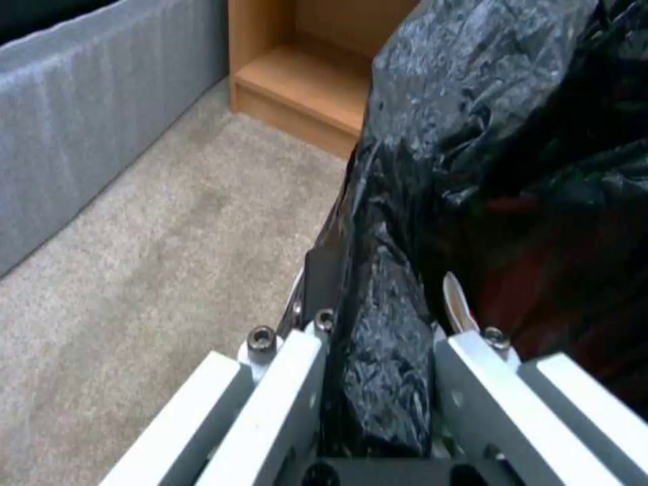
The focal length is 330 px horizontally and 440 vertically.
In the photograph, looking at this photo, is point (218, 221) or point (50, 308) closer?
point (50, 308)

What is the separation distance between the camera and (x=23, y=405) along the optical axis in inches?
13.65

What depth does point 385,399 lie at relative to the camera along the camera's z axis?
82 mm

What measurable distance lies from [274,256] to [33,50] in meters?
0.355

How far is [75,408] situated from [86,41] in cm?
35.1

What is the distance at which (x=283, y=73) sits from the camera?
0.718m

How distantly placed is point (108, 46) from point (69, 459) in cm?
40.2

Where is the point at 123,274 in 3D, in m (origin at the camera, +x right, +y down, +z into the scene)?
(-0.275, 0.034, 0.454)

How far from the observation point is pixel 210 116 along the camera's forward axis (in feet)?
2.261

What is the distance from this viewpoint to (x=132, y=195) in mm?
533

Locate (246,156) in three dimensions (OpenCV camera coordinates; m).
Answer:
(-0.149, -0.124, 0.641)

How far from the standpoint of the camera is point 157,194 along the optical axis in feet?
1.791

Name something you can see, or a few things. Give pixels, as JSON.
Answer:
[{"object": "bin", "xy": [486, 135]}]

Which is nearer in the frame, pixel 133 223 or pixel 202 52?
pixel 133 223

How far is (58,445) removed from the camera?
33.4 cm

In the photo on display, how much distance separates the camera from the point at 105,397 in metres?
0.367

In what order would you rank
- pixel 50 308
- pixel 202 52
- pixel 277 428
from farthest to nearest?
pixel 202 52
pixel 50 308
pixel 277 428

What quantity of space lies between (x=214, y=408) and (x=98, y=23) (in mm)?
553
